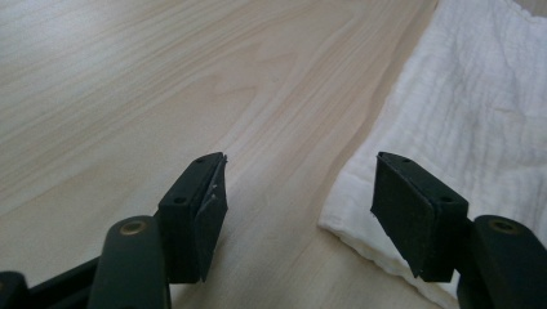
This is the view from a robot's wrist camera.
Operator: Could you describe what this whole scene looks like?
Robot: A light wood-grain surface fills most of the view, with a white, slightly crinkled cloth lying on the right side. Dark gripper jaws reach in from the lower left and lower right.
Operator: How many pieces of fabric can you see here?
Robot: There is one piece of fabric.
Operator: What's the camera-distance offset of the cloth seen at (x=479, y=108) beyond the spot at pixel (x=151, y=95)?
Robot: Along the viewing axis, the cloth seen at (x=479, y=108) lies beyond the spot at pixel (x=151, y=95) by 1.7 in.
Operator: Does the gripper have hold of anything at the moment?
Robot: No, the gripper is open and there is nothing between its jaws.
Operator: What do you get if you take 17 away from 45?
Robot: 28
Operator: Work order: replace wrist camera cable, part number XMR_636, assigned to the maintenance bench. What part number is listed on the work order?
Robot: XMR_636
